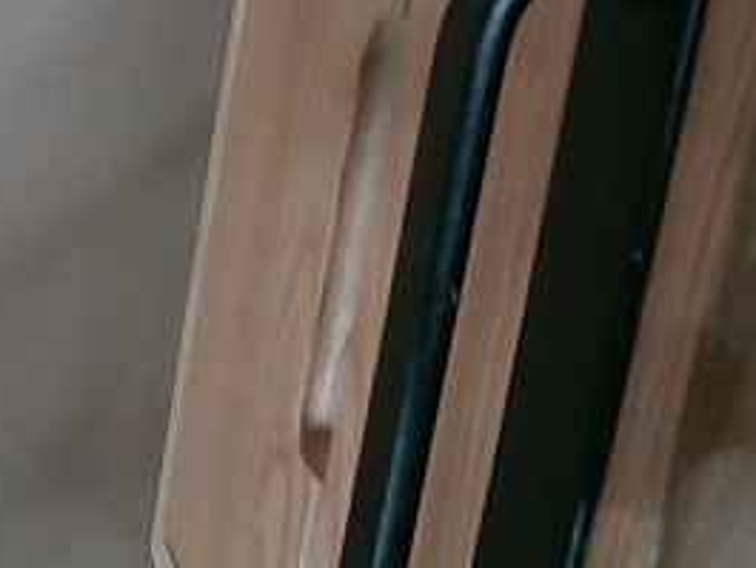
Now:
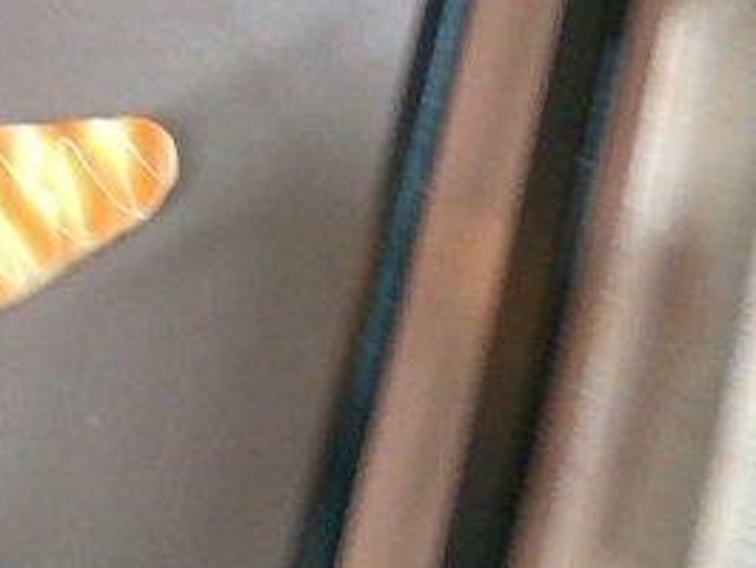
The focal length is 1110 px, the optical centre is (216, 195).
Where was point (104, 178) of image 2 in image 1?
out of view
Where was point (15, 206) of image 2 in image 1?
out of view
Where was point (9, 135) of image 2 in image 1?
out of view
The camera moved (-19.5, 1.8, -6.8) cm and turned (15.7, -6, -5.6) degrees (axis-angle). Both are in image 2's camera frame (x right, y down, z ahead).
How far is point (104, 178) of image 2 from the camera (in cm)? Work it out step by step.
Match in image 1: out of view, so can't triangulate
Estimated depth: about 43.4 cm
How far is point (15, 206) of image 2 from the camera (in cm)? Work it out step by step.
Match in image 1: out of view, so can't triangulate
Estimated depth: about 42.6 cm
